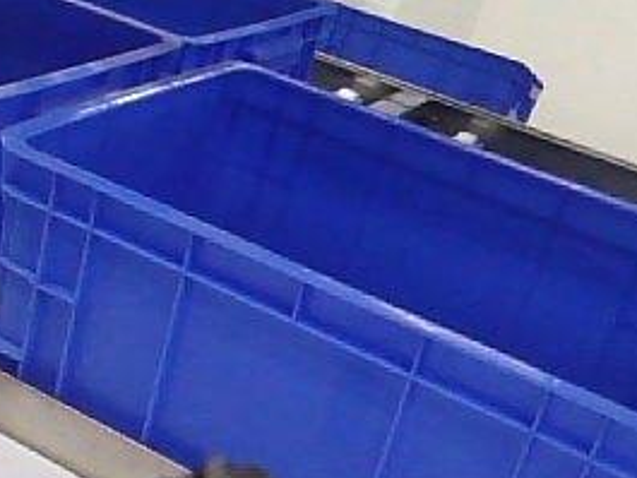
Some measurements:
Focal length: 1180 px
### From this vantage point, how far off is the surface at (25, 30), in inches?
About 40.1 in.

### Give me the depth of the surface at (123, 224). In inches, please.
I'd estimate 25.9 in.

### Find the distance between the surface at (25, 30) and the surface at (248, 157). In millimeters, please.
They're about 241 mm apart.

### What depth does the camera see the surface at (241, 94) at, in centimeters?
About 94.0 cm from the camera.

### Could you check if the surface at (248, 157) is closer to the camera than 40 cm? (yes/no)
no

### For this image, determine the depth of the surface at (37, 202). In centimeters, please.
Roughly 67.5 cm from the viewpoint.

